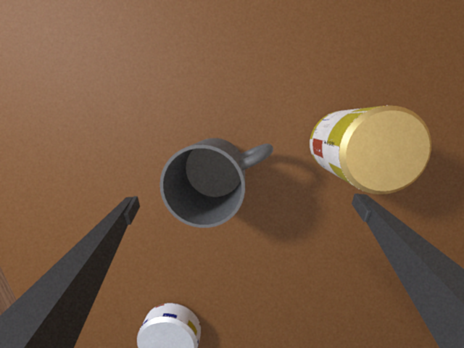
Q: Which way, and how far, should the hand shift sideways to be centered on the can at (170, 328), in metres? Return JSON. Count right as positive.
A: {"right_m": -0.090}
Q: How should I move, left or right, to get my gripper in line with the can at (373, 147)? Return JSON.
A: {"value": "right"}
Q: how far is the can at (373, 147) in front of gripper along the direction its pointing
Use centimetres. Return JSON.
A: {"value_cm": 8.4}
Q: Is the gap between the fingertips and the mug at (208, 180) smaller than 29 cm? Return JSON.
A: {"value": true}
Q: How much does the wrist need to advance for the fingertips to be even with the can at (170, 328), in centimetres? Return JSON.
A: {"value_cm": 8.8}
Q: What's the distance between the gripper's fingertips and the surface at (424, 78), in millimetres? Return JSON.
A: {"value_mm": 299}
